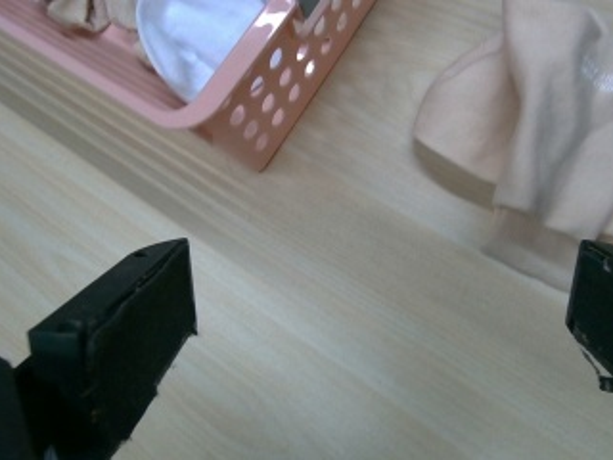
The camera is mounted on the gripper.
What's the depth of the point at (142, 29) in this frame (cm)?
Maybe 23.3 cm.

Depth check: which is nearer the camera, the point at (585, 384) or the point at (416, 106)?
The point at (585, 384) is the nearer one.

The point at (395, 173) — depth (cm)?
21.2 cm, roughly.

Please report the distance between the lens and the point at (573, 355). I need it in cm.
Around 17.5 cm.

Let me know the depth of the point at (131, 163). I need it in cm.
Approximately 25.8 cm.

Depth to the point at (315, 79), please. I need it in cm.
Looks like 22.1 cm.

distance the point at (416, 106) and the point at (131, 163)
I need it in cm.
I'd say 17.0 cm.

